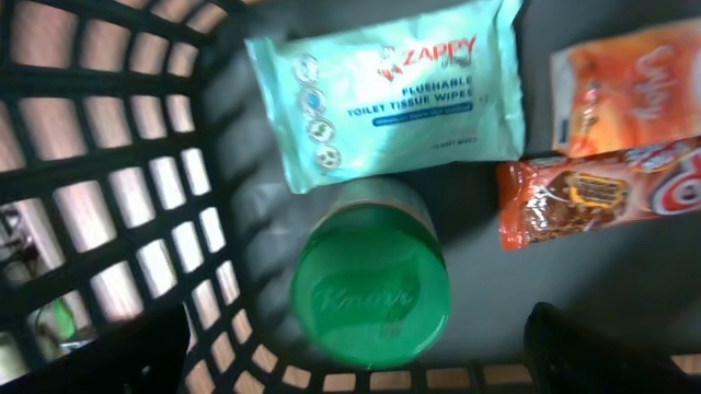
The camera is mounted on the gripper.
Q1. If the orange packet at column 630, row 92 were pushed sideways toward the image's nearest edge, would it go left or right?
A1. right

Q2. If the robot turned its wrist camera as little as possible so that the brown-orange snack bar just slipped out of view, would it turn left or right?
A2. left

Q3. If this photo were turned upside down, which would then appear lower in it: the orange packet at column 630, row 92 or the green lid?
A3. the orange packet

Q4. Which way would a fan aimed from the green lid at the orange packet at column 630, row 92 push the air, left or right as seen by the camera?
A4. right

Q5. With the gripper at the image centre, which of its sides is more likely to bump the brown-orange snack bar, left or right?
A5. right

